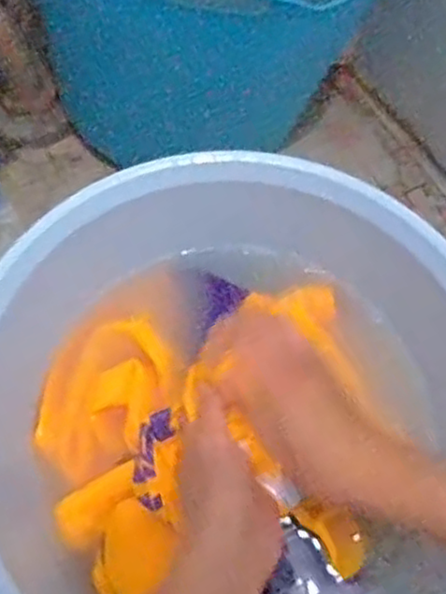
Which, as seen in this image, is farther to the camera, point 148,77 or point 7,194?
point 148,77

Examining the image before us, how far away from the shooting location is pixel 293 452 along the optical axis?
44.6cm

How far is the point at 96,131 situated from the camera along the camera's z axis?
0.973 m

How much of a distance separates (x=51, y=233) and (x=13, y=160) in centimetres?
47.7

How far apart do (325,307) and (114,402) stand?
20.1 cm

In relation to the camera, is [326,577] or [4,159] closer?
[326,577]

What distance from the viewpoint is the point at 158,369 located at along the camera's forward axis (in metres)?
0.594

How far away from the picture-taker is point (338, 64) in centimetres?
95.6

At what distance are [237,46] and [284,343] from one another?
0.651 meters

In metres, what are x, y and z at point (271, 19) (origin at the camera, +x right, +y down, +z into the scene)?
(0.068, -0.390, 0.943)

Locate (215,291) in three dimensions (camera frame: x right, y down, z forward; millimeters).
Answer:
(-7, -6, 624)

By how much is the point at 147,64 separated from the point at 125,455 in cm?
60.4

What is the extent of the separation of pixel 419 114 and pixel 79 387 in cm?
61.9

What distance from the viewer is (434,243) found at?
0.537 meters

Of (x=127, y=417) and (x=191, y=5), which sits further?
(x=191, y=5)

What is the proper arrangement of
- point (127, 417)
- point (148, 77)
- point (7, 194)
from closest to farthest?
point (127, 417)
point (7, 194)
point (148, 77)

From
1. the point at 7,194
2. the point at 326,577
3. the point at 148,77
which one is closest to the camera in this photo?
the point at 326,577

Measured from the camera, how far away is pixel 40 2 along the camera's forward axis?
883mm

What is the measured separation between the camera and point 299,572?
461 mm

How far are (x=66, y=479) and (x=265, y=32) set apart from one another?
67.6 centimetres

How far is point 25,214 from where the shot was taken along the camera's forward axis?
889 mm

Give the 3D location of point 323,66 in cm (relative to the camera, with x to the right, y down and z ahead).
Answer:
(14.1, -32.8, 96.7)

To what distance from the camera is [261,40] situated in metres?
0.962
